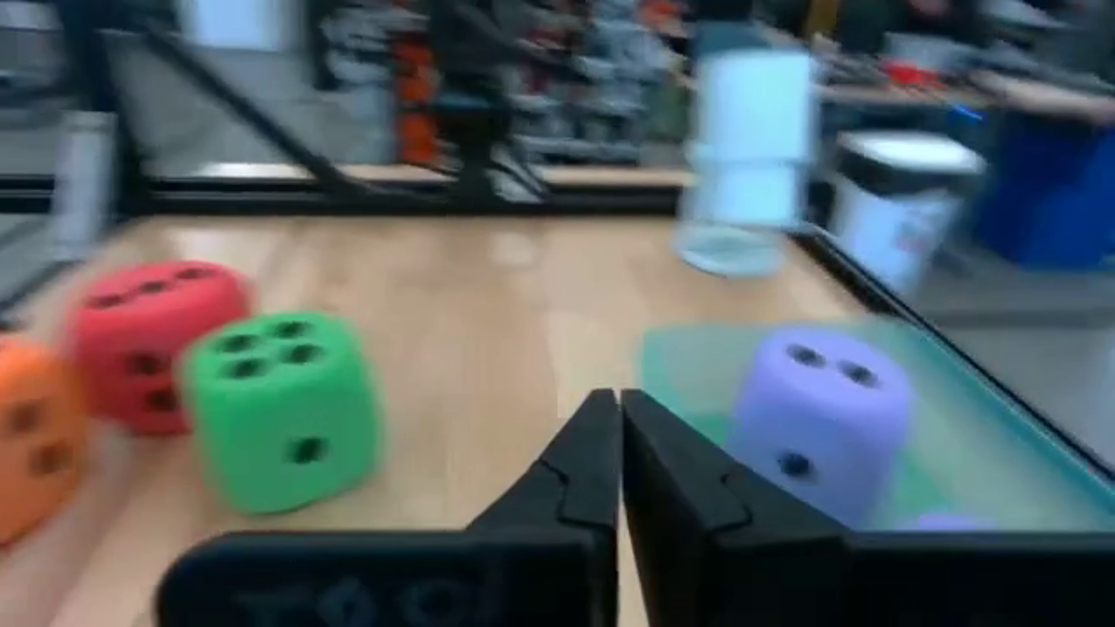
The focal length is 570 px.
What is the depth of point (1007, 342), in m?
1.852
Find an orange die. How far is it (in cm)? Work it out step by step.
Location: (44, 420)
Opposite edges: (45, 349), (45, 518)
Size in pixels = 518 - 349 = 169 px
Physical size ≈ 8.4 cm
Depth = focal length * physical size / size in pixels = 570 * 8.4 / 169 = 28.3 cm
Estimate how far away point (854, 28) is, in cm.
242.3
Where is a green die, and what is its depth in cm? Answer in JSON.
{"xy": [281, 399], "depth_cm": 26.2}
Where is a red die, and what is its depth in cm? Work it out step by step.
Location: (161, 303)
Opposite edges: (107, 416), (188, 262)
Size in pixels = sqrt((188 - 107)^2 + (416 - 262)^2) = 174 px
Physical size ≈ 9.9 cm
Depth = focal length * physical size / size in pixels = 570 * 9.9 / 174 = 32.4 cm
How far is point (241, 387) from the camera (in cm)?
25.9
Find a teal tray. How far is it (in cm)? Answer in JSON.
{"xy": [988, 469], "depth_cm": 31.0}
